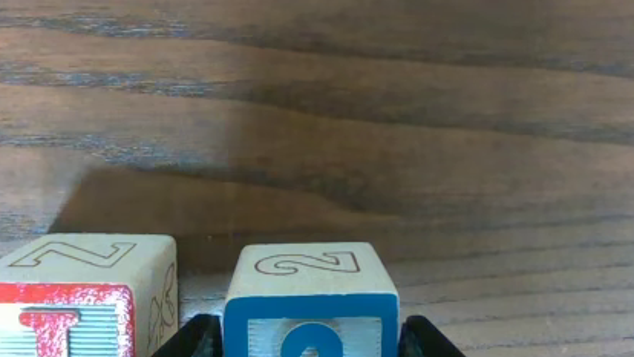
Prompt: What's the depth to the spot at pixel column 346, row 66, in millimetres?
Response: 107 mm

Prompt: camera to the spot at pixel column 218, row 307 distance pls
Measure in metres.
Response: 0.114 m

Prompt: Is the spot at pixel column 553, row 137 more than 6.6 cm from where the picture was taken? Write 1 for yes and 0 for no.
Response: 1

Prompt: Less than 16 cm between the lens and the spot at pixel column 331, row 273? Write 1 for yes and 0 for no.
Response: 1

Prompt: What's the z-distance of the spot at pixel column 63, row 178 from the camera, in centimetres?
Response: 10.8 cm

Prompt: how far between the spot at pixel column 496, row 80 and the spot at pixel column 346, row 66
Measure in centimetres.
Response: 3.3 cm

